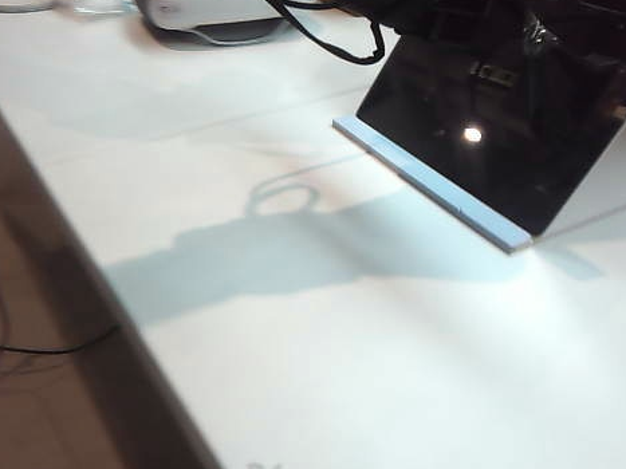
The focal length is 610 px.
Prompt: Camera-to-spot at (536, 323) range?
(A) 31.2 centimetres (B) 83.6 centimetres (C) 136.8 centimetres (D) 51.1 centimetres
Response: (A)

Prompt: Please compute the straight-line distance between the spot at (248, 113) and the spot at (613, 370).
(A) 74.5 centimetres (B) 34.6 centimetres
Response: (B)

Prompt: Which has the lower depth value, the spot at (483, 153) or the spot at (248, 113)?
(A) the spot at (248, 113) (B) the spot at (483, 153)
Response: (B)

Prompt: quick q: the spot at (547, 339) farther from cam than the spot at (512, 127)?
(A) No (B) Yes
Response: (A)

Prompt: The spot at (421, 361) to the spot at (547, 339), how far?
(A) 2.9 centimetres (B) 6.6 centimetres (C) 4.4 centimetres
Response: (B)

Prompt: Compute the depth of the spot at (421, 361) in camera coordinates.
(A) 29.1 centimetres (B) 55.9 centimetres
Response: (A)

